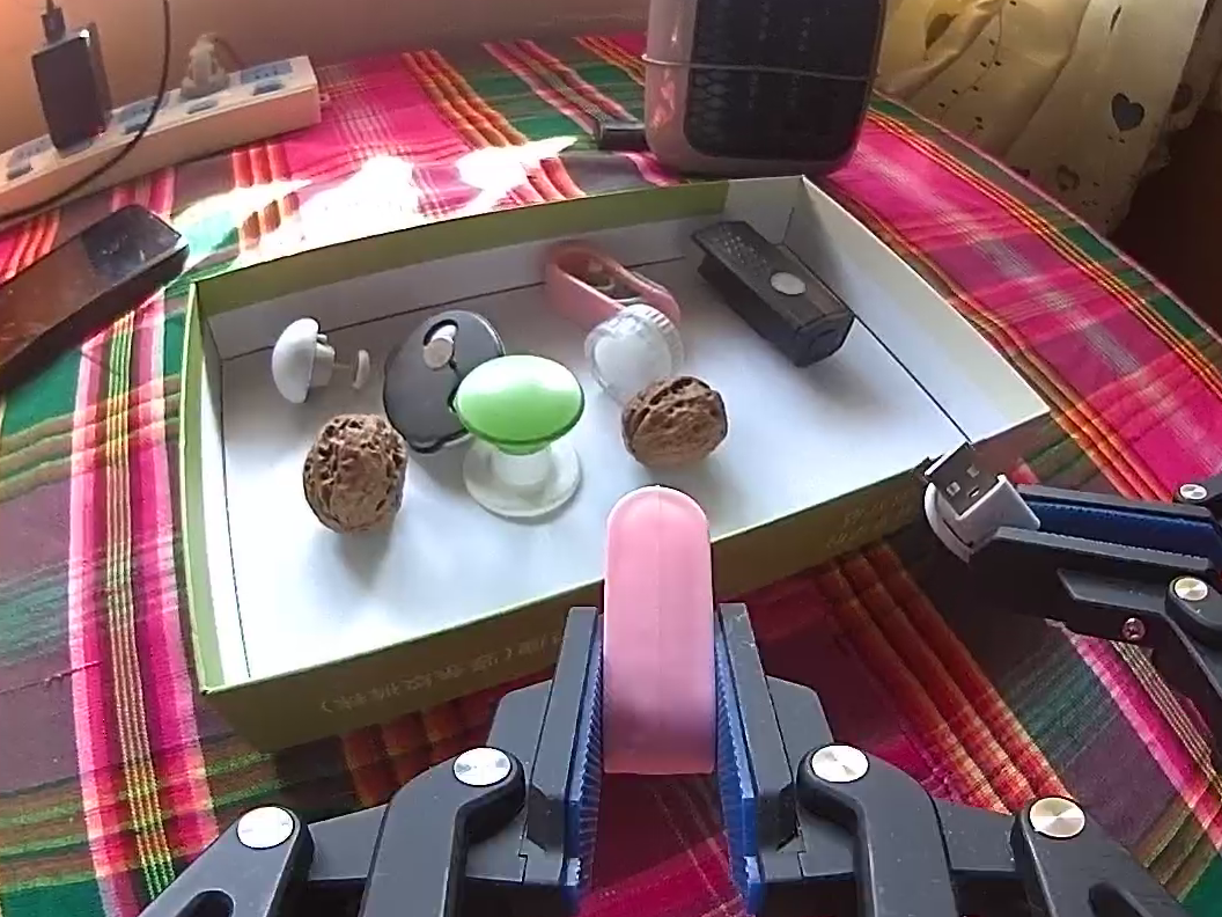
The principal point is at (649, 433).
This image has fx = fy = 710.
Q1. From the gripper camera's point of view, where exactly is the pink eraser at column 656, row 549? Please answer with x, y, z in cm using the axes x right, y down, z forward.
A1. [0.1, 1.7, 11.6]

Q2. If the camera's axes are x right, y down, z forward, what are the coordinates of the black remote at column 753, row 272 relative to the camera, in cm?
A2. [3.6, -6.2, 24.9]

Q3. With the camera at the origin and axes x right, y down, z forward, what are the coordinates of the black phone in cm?
A3. [-22.8, -8.1, 23.7]

